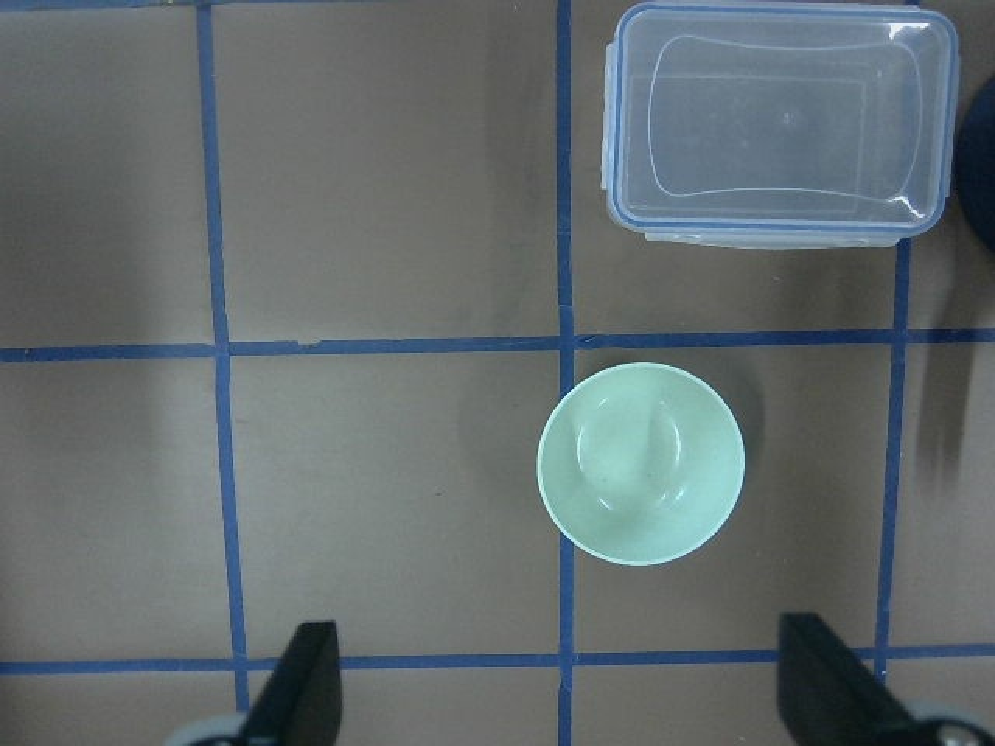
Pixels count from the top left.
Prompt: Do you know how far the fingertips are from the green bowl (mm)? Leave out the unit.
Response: 371

